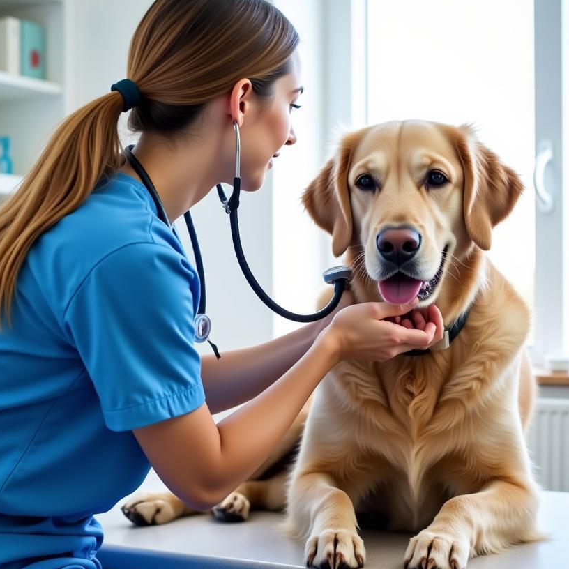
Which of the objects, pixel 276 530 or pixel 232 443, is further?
pixel 276 530

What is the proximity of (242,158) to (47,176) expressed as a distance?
31 cm

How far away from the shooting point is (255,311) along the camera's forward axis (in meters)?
2.73

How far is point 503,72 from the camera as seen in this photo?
2777 millimetres

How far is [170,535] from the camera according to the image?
4.38 ft

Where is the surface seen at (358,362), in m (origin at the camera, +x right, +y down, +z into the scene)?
(0.13, 0.13, 1.39)

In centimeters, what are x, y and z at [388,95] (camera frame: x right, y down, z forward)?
(38, -70, 303)

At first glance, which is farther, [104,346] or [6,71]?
[6,71]

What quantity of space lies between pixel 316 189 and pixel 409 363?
0.41 m

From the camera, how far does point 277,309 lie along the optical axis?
4.37 feet

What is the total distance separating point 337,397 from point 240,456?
369 mm

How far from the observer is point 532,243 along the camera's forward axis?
2703 millimetres

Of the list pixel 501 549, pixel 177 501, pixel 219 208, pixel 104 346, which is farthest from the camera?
pixel 219 208

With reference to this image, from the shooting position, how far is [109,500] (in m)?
1.08

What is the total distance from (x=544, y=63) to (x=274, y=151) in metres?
1.64

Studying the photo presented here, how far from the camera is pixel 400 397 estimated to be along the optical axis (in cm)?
134

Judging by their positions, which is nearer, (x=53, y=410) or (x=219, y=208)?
(x=53, y=410)

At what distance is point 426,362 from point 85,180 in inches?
24.8

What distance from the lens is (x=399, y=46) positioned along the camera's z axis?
3.01 m

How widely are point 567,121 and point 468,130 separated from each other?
1.33 metres

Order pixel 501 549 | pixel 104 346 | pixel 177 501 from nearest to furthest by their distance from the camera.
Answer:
pixel 104 346, pixel 501 549, pixel 177 501

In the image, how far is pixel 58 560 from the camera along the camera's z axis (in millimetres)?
1044

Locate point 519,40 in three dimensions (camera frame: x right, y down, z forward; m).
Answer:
(0.78, -0.81, 2.74)
